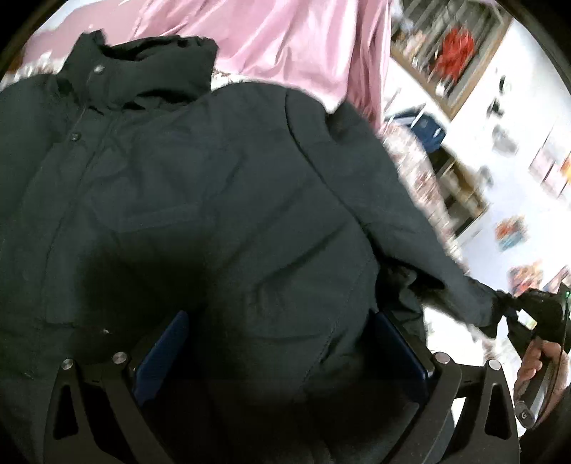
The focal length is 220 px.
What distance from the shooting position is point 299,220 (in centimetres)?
13.6

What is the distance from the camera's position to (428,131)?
0.821 m

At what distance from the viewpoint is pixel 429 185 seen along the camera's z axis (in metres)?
0.678

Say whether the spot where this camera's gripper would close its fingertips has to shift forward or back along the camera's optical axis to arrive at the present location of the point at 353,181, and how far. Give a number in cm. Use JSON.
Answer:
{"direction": "forward", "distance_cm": 2.3}

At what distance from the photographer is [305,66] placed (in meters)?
0.658

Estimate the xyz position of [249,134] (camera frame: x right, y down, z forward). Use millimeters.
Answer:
(-27, -95, 164)

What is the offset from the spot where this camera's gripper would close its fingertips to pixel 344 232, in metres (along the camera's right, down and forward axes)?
(0.040, -0.045, 0.005)

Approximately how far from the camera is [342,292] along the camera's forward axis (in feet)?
0.389

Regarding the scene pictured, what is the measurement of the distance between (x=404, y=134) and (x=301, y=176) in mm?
990

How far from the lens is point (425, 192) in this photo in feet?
2.194

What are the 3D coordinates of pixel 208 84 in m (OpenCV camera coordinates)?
(-0.098, -0.220, 0.221)

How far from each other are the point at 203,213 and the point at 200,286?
47 millimetres

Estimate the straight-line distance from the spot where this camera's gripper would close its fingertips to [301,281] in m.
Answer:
0.024

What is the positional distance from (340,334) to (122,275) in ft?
0.446

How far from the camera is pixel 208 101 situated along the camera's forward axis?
6.67 inches

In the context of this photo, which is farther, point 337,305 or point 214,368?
point 337,305

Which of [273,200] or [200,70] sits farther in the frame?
[200,70]

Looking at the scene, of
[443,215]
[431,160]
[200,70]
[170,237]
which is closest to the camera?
[170,237]

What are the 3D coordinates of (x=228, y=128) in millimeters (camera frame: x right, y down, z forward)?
(-46, -103, 164)

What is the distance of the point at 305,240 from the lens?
0.130 m

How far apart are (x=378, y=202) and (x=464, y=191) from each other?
1.587m

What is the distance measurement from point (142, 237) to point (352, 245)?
0.136 meters

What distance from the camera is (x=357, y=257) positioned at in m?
0.131

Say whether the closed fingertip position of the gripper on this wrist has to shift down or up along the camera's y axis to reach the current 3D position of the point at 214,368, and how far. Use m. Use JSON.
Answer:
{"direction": "down", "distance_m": 0.024}

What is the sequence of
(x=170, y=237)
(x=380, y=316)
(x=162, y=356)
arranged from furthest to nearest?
(x=170, y=237)
(x=380, y=316)
(x=162, y=356)

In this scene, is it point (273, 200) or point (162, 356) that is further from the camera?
point (273, 200)

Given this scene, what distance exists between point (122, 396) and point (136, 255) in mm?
96
